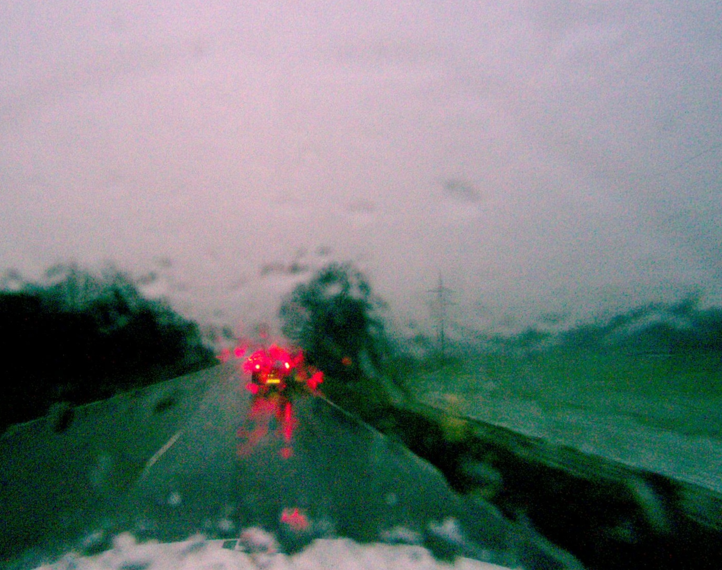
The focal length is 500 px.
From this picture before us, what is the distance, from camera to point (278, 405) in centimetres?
1787

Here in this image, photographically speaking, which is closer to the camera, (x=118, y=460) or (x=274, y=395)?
(x=118, y=460)

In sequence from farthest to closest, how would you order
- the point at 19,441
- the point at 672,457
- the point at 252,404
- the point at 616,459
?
1. the point at 672,457
2. the point at 616,459
3. the point at 252,404
4. the point at 19,441

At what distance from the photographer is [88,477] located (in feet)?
17.9

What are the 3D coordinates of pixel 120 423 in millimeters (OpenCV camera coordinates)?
(-5271, 2961, 9826)

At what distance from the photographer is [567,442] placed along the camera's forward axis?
23.9 m

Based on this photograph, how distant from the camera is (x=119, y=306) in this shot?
123 ft

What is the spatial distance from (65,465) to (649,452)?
22617mm

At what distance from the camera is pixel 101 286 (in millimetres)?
30609

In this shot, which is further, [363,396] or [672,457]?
[672,457]

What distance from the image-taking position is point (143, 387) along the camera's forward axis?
21.6 meters

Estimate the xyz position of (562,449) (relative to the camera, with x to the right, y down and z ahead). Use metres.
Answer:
(7.73, 6.54, 21.01)

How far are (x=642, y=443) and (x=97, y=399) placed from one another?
895 inches

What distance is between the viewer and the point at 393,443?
27.6ft

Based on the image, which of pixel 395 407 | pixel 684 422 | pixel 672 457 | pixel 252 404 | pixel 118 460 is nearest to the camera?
pixel 118 460

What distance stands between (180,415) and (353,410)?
471 centimetres

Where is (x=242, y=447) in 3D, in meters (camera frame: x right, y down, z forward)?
(-1.90, 2.58, 7.54)

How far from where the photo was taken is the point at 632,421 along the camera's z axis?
3136 cm

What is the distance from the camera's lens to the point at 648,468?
18236mm

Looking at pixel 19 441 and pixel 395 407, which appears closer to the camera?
pixel 19 441

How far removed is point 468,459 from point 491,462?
28 cm

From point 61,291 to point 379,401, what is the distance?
79.8 ft

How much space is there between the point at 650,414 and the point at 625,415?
1.52 m
